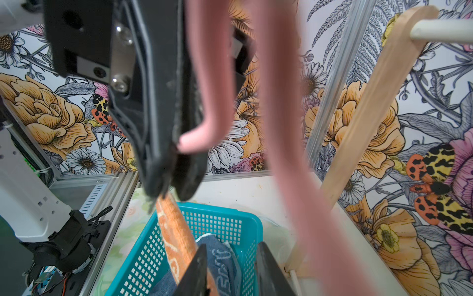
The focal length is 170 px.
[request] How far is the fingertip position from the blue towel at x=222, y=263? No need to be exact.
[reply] roughly 34 centimeters
